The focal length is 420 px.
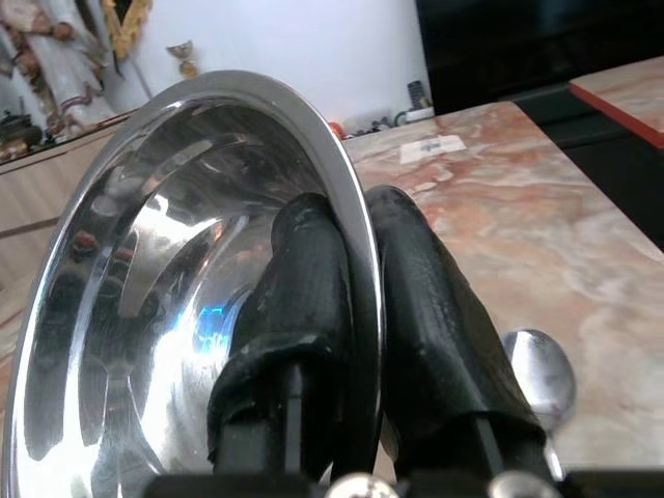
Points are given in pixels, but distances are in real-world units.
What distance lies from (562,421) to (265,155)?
0.630 feet

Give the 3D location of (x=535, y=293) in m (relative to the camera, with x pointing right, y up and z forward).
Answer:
(0.147, -0.037, 0.298)

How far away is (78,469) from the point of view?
0.144 m

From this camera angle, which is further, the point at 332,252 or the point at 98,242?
the point at 98,242

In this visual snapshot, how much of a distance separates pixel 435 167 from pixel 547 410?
1.462 feet

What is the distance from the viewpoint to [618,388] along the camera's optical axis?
0.211 metres

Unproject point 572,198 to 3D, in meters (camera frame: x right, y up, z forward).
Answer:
(0.235, 0.042, 0.405)

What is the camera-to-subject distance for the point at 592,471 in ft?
0.183

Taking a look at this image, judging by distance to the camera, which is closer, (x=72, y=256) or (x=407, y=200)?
(x=407, y=200)

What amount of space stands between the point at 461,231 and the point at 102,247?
332mm

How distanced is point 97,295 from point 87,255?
1.6cm

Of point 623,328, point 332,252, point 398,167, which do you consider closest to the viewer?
point 332,252

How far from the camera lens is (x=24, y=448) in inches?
5.61

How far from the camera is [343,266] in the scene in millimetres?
65

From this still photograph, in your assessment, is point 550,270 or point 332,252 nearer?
point 332,252

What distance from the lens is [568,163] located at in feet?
1.582

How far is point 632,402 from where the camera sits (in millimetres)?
203

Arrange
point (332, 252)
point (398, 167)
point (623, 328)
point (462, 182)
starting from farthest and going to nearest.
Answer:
1. point (398, 167)
2. point (462, 182)
3. point (623, 328)
4. point (332, 252)

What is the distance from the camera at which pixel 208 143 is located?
0.449 ft

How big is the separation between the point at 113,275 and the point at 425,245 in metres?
0.141

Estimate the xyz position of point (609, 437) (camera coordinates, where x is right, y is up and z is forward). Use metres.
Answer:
(0.128, -0.089, 0.191)

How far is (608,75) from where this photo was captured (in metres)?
0.718

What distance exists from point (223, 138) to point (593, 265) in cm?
29.2
